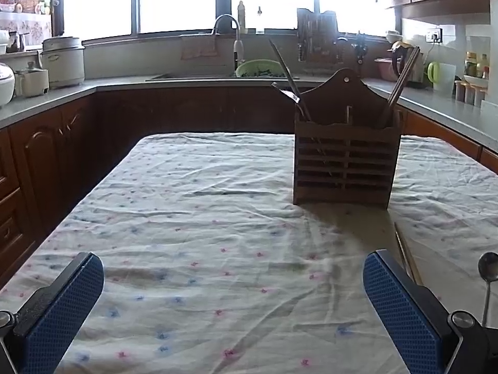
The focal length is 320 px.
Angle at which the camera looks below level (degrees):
25 deg
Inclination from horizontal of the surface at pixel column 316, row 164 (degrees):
89 deg
